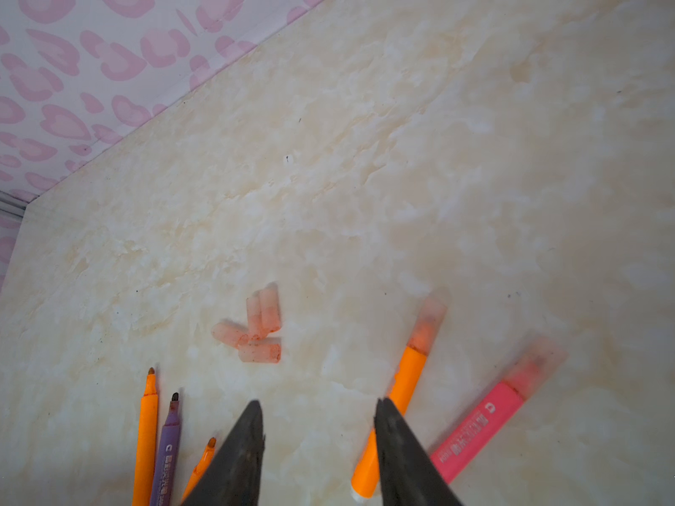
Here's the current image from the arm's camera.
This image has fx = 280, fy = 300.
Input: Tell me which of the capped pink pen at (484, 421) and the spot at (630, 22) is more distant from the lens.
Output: That would be the spot at (630, 22).
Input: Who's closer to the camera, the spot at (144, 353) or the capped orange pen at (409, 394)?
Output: Should be the capped orange pen at (409, 394).
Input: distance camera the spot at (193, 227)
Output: Looks like 34 cm.
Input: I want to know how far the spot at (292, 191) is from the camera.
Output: Approximately 30 cm.
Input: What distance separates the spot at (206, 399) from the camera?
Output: It's roughly 26 cm from the lens.
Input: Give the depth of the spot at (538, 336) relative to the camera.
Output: Roughly 19 cm from the viewpoint.
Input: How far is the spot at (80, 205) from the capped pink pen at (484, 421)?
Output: It's about 65 cm.
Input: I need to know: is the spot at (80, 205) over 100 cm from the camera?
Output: no
